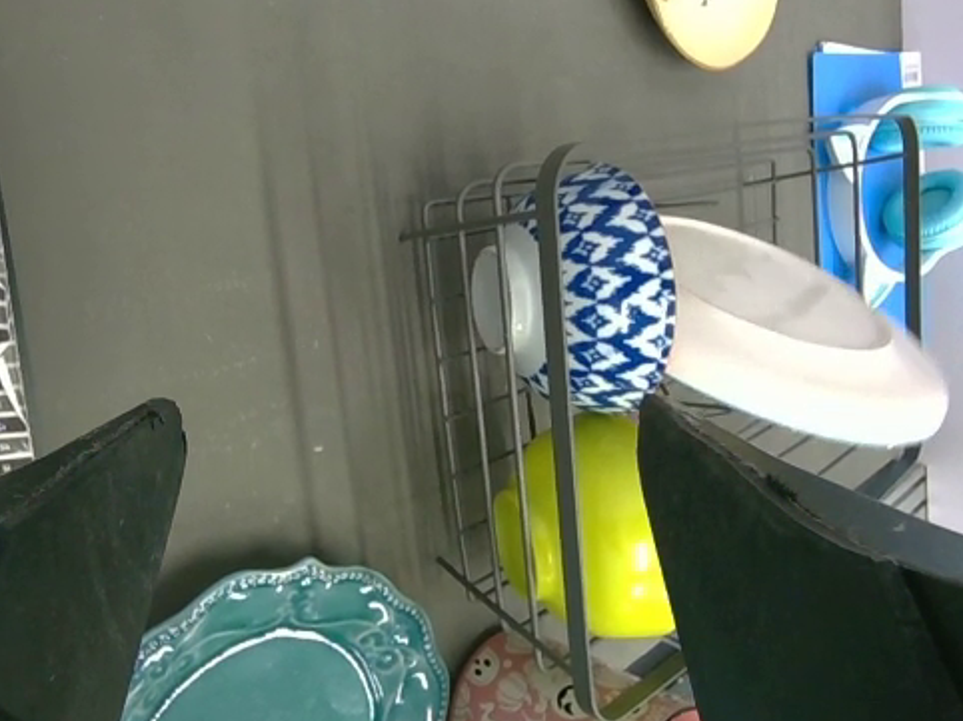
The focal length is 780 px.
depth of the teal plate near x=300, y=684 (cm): 35.6
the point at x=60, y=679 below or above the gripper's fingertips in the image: below
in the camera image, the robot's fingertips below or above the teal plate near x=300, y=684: above
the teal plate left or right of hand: left
